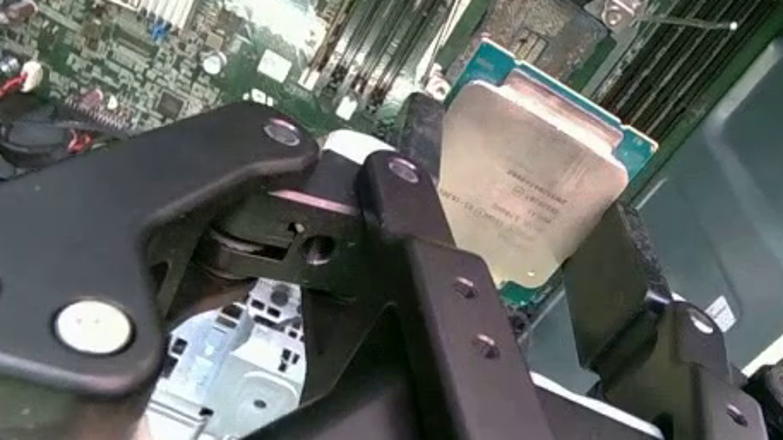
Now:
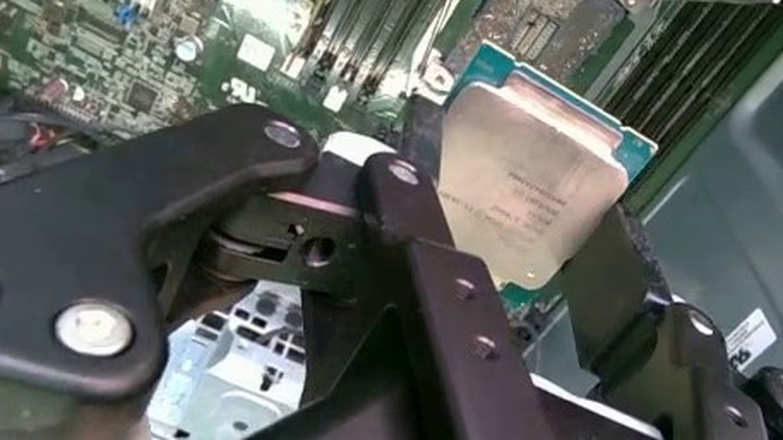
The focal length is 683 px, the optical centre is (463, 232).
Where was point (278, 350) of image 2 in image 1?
[292, 336]
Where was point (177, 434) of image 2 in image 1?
[202, 411]
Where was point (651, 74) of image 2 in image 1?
[632, 86]
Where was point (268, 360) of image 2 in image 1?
[285, 343]
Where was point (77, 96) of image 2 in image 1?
[111, 105]
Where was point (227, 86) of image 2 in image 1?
[247, 96]
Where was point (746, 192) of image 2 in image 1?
[715, 193]
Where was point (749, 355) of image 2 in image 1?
hidden
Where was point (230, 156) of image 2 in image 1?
on the gripper
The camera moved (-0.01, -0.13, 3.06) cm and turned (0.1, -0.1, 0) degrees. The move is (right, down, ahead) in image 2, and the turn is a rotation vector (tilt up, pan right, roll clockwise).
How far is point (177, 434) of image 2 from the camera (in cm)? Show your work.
Match in image 1: (202, 411)
Lens distortion: small
Corrected for the turn = (202, 411) rotated by (-0.1, 0.1, 0) degrees = (203, 412)
Shift in x = 203 − 177 = 26 px
Pixels from centre = 203 − 463 = -260 px
Depth = (focal length × move right − pixels from centre × move ahead) / shift = (683 × (-0.01) − (-260) × 3.06) / 26 = (-6.83 − (-795.6)) / 26 = 788.77 / 26 = 30.3 cm
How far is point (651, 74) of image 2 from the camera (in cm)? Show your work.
Match in image 1: (632, 86)
Lens distortion: small
Corrected for the turn = (632, 86) rotated by (-0.1, 0.1, 0) degrees = (633, 87)
Shift in x = 633 − 651 = -18 px
Pixels from centre = 633 − 463 = 170 px
Depth = (focal length × move right − pixels from centre × move ahead) / shift = (683 × (-0.01) − 170 × 3.06) / (-18) = (-6.83 − 520.2) / (-18) = -527.03 / (-18) = 29.3 cm
